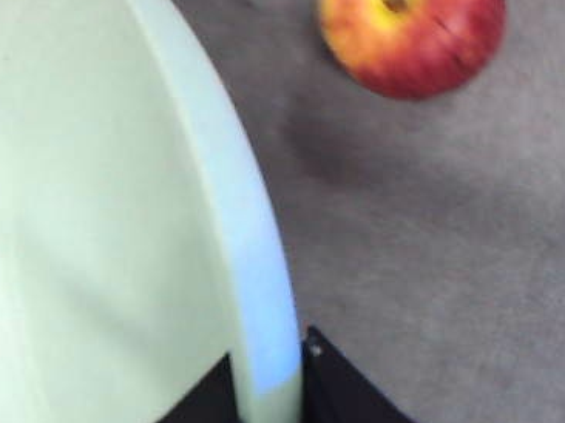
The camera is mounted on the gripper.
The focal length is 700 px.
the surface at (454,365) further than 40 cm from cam No.
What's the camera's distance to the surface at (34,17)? 17.8 cm.
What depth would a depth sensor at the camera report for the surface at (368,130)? 32.4 cm.
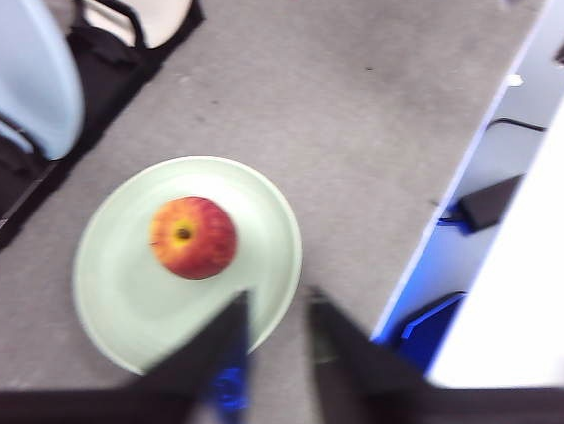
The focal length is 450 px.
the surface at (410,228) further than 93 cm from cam No.
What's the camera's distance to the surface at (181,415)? 6.5 cm.
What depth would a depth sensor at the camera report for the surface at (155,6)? 47.8 cm.
